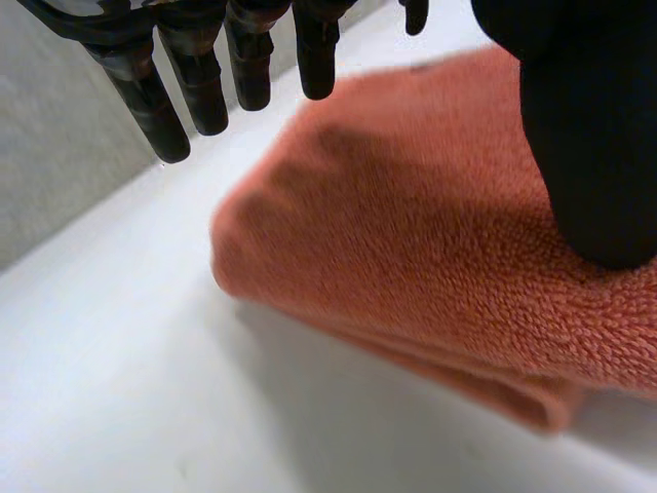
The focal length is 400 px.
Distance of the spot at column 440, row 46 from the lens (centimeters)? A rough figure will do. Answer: 41cm
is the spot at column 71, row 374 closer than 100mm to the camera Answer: no
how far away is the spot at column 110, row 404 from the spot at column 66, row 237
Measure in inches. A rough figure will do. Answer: 14in
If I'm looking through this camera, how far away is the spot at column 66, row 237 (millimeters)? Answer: 499mm
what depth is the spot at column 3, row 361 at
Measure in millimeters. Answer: 294mm
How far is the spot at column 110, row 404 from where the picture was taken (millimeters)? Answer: 226mm
